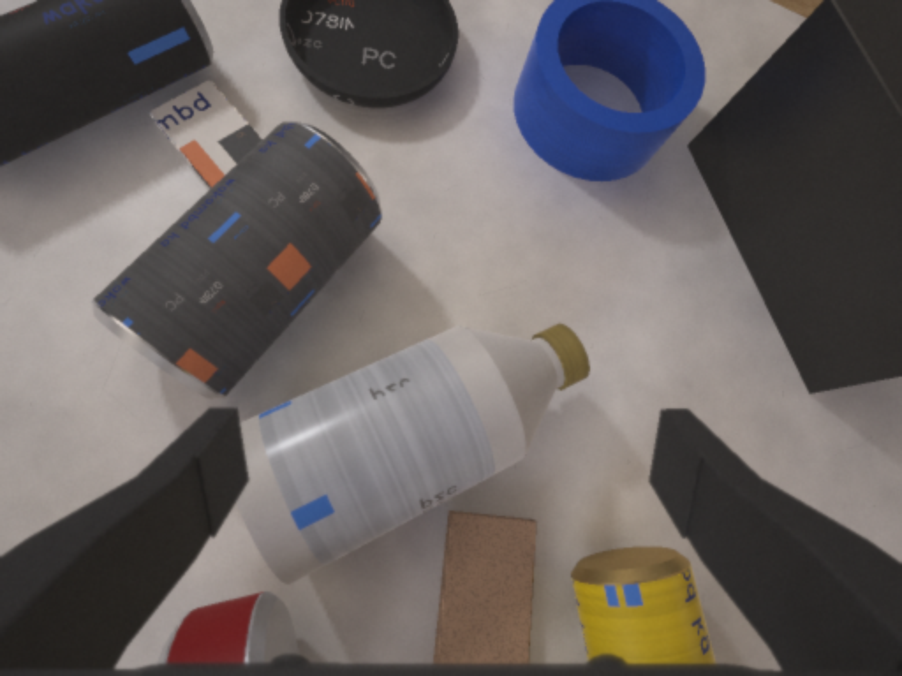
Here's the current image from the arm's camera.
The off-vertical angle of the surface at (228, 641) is 36°.
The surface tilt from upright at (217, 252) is 85°.
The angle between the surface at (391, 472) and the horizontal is 22°.
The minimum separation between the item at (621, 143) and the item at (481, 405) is 11 cm.
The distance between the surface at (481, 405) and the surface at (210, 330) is 11 cm.
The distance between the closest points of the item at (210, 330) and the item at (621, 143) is 11 cm.
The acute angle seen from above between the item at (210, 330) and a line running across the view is 54°.
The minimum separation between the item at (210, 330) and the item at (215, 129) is 1 cm.
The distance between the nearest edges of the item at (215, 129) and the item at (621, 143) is 15 cm.
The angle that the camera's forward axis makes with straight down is 17°.
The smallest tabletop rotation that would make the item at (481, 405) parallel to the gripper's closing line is 27°.
